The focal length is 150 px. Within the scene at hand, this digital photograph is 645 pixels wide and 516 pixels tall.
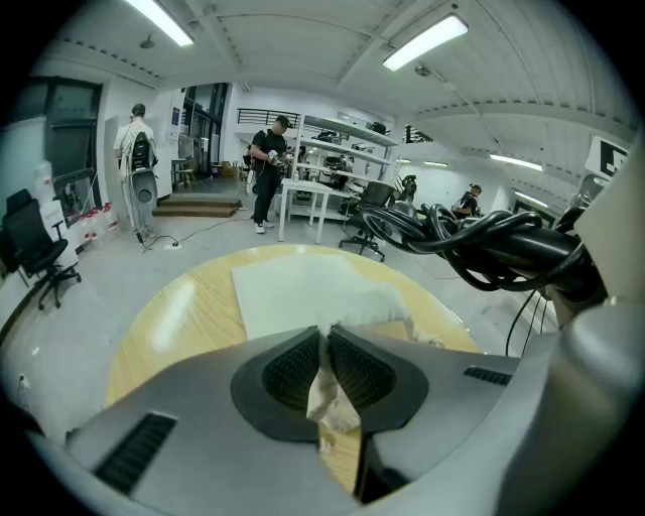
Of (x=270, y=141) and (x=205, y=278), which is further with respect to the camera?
(x=270, y=141)

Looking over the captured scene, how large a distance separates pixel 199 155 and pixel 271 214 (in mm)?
3571

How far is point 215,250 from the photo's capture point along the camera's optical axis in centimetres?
155.7

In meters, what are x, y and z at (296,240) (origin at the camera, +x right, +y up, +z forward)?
(-0.403, 0.215, 2.208)

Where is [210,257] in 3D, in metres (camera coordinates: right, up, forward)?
(-1.240, -0.027, 1.435)

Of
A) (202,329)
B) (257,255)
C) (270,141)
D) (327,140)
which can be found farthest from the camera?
(327,140)

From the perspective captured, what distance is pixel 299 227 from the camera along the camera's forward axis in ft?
8.848

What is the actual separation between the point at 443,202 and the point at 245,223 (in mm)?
7045

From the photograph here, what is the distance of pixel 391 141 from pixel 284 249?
3.342m

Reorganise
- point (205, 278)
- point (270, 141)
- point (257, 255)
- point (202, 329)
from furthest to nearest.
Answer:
point (270, 141) > point (257, 255) > point (205, 278) > point (202, 329)

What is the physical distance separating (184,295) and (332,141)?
309.9 centimetres

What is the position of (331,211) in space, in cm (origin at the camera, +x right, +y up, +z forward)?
(15.8, 102.8, 348.7)

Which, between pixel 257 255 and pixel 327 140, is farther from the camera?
pixel 327 140

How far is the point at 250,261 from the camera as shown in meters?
0.320

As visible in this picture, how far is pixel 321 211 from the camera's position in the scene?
2000 mm

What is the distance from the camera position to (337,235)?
2.746 m

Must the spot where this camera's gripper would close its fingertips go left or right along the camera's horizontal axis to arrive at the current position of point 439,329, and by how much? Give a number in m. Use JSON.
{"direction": "right", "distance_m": 0.236}

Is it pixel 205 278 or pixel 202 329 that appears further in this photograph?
pixel 205 278

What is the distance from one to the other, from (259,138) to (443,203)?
6781 mm

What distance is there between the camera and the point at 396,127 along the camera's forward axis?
2737 millimetres

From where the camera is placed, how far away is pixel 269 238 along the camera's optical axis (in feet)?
6.839

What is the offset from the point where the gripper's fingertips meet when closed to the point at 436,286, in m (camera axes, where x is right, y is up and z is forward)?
(1.587, -0.398, 1.749)

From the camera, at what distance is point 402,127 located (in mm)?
2727

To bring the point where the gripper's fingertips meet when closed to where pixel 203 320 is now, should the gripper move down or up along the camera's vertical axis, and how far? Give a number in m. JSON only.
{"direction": "down", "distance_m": 0.041}

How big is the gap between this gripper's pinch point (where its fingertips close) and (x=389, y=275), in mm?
332

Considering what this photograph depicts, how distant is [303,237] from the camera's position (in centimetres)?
236.2

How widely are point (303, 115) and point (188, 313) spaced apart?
9.858 ft
